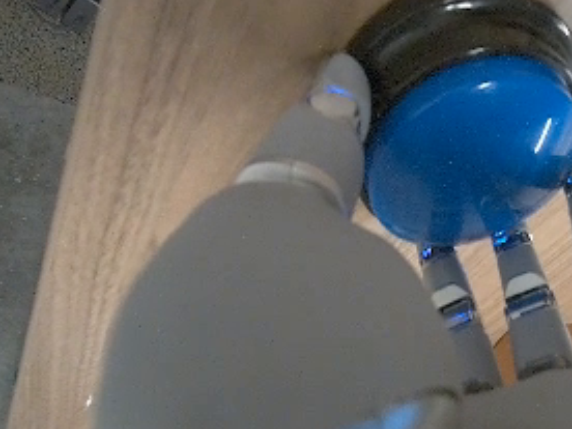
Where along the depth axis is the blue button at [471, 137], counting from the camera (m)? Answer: Roughly 0.121 m.
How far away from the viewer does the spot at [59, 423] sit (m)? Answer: Close to 0.339 m.
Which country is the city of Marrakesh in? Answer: Morocco
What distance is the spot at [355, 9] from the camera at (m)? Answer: Roughly 0.134 m from the viewpoint.
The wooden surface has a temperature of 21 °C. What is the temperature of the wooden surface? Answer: 21 °C
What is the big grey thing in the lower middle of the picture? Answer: Part of a robotic hand
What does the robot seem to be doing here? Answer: Gripping a domed object
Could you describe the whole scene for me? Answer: A grey robotic hand reaches over a light wooden surface, with its fingers around a shiny blue dome on a black base. A grey, speckled floor can be seen beyond the edge of the wood on the left.
